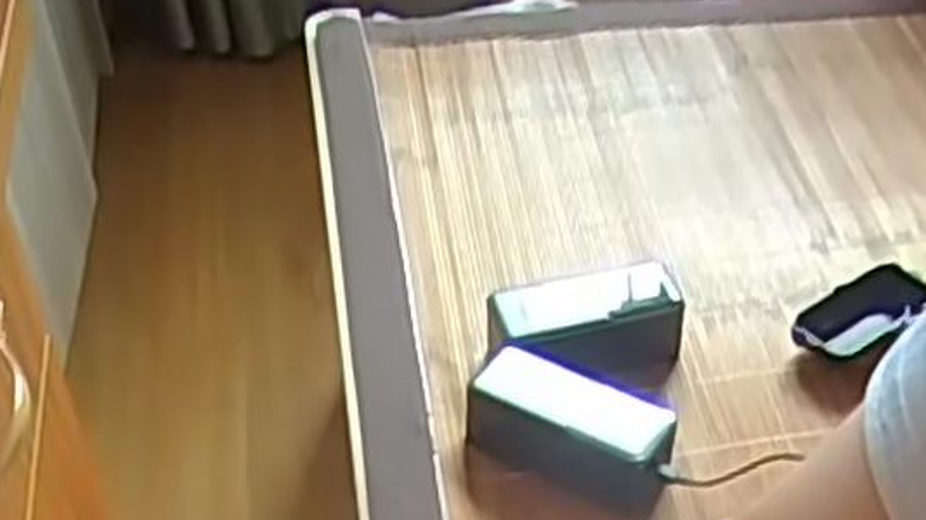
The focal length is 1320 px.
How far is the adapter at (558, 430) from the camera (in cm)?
85.1
